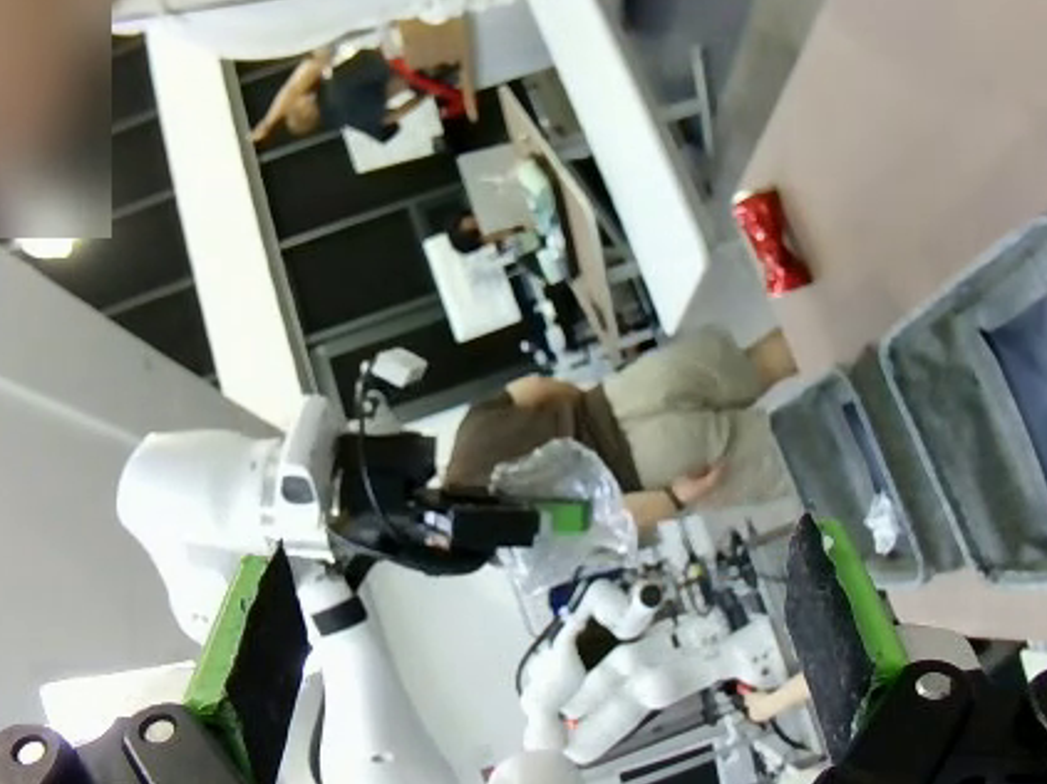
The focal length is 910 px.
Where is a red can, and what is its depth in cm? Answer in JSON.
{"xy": [757, 209], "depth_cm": 99.4}
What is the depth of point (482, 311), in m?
5.192
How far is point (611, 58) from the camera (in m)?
2.199
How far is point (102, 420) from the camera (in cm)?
298.1
